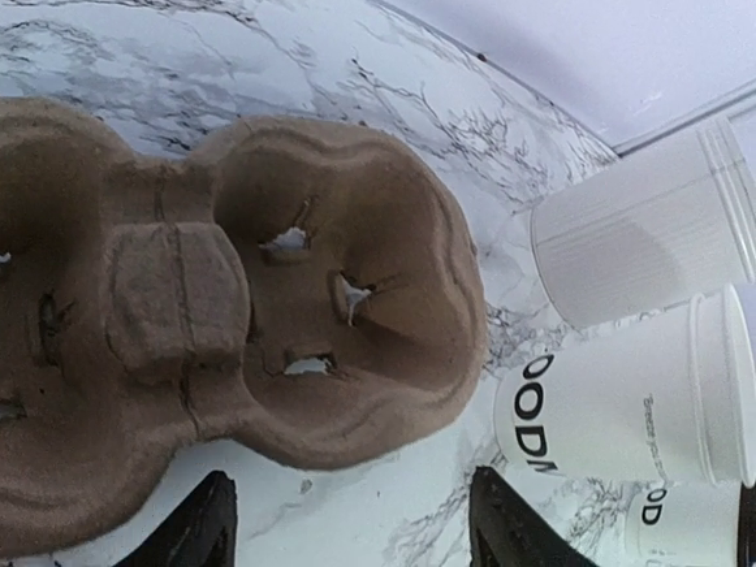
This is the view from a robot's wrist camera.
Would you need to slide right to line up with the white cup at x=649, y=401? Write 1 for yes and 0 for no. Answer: 1
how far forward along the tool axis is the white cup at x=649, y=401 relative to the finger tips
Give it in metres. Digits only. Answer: 0.041
